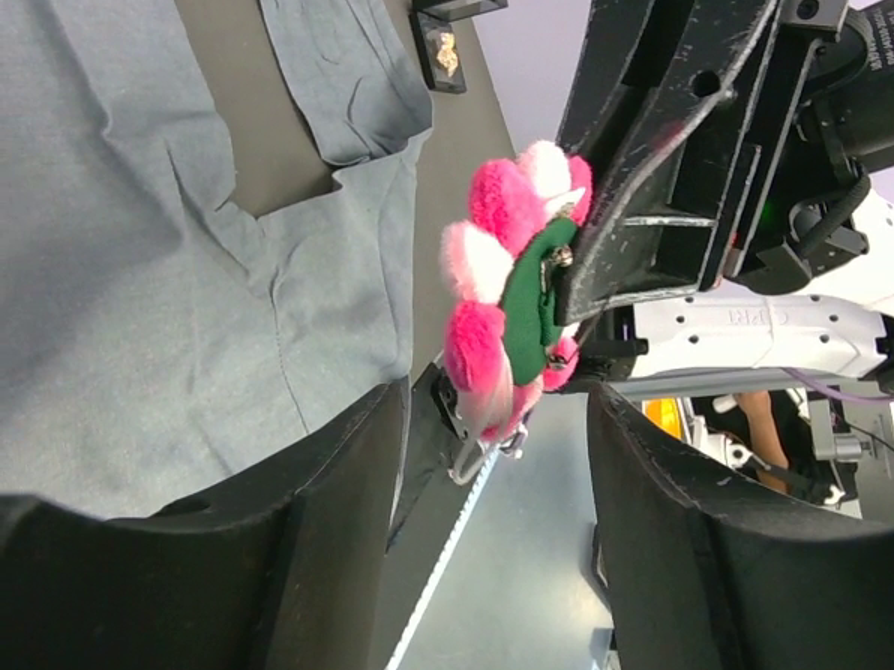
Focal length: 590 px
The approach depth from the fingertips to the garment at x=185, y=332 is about 3 inches.
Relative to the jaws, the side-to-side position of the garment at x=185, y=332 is 6 inches to the left.
